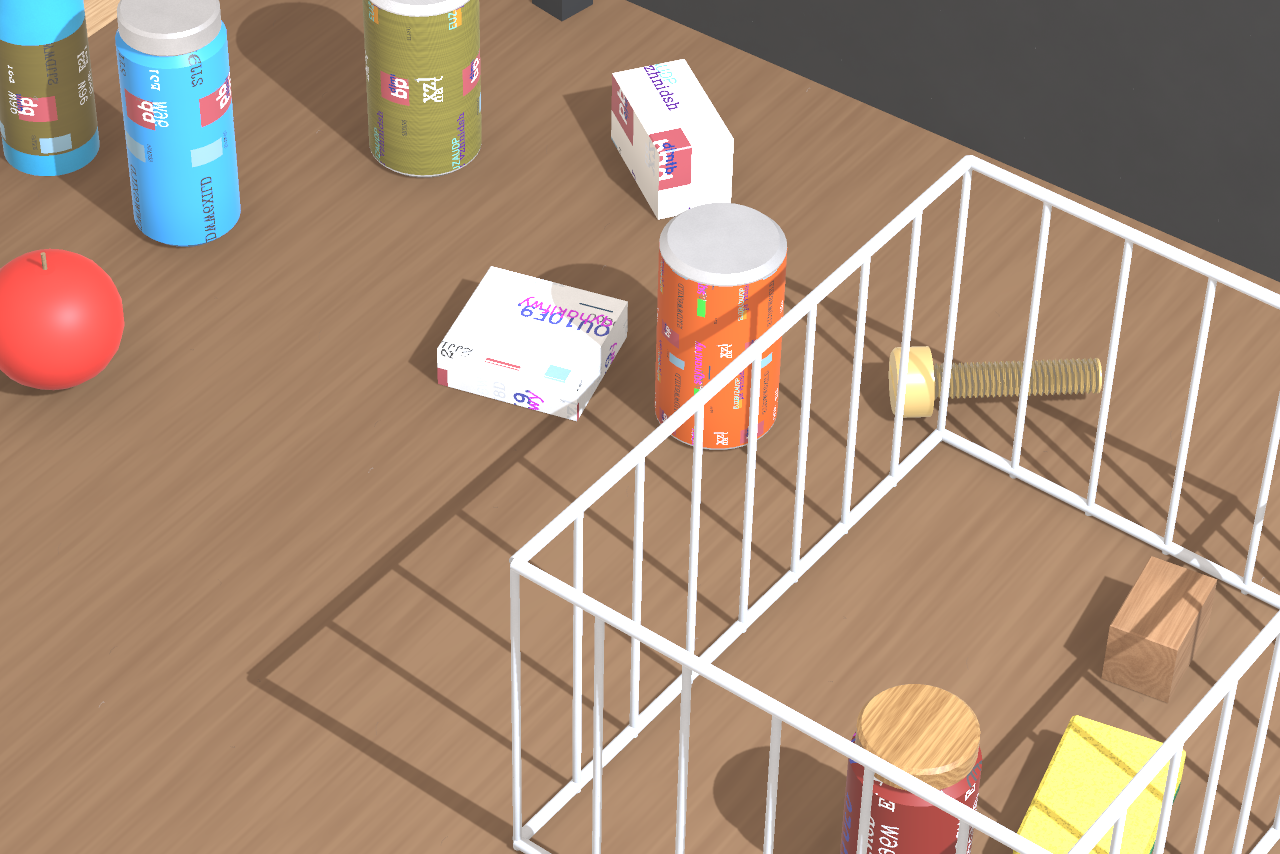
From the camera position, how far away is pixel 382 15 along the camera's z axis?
1891 millimetres

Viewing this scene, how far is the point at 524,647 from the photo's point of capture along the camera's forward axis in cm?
168.7

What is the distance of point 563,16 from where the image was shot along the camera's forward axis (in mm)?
2081

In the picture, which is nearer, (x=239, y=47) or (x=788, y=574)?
(x=788, y=574)

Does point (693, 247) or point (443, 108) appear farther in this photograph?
point (443, 108)

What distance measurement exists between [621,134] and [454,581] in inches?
14.33

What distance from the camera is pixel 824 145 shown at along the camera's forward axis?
199.4 centimetres

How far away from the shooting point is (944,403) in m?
1.79

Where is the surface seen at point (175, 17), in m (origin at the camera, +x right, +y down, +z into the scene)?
(-0.251, -0.221, 1.824)

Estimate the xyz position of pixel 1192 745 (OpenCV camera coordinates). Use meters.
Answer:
(0.269, 0.155, 1.646)

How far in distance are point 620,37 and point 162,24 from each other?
0.35 m

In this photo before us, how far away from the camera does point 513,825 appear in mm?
1579

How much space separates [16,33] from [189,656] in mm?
416

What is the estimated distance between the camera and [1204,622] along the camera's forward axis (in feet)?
5.53

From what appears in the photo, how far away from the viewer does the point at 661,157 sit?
6.263 feet

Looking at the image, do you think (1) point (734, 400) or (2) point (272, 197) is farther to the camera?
(2) point (272, 197)

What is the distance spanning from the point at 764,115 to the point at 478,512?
1.245ft
